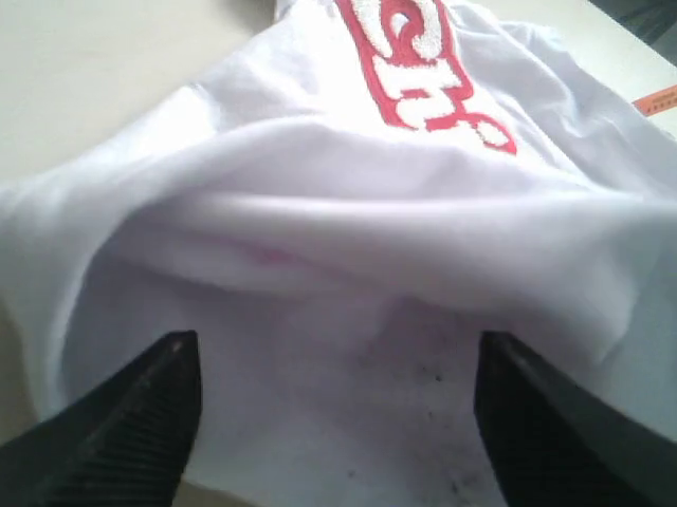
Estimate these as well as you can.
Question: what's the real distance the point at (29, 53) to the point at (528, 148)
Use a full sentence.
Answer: The 3D distance between the point at (29, 53) and the point at (528, 148) comes to 10.1 inches.

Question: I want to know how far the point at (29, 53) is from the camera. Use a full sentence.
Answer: The photo places the point at (29, 53) at a depth of 8.5 inches.

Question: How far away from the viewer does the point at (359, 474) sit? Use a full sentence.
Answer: From where the picture was taken, the point at (359, 474) is about 7.0 inches away.

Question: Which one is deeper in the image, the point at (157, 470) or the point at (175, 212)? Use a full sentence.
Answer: Comparing the point at (175, 212) with the point at (157, 470), the object at greater depth is the point at (175, 212).

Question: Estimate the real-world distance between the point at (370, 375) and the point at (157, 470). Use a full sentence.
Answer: From the point at (370, 375) to the point at (157, 470) it is 4.4 inches.

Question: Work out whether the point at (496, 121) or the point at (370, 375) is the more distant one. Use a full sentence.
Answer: Out of the point at (496, 121) and the point at (370, 375), the one further from the camera is the point at (496, 121).

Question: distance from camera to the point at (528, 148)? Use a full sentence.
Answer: The distance from the camera to the point at (528, 148) comes out to 12.1 inches.

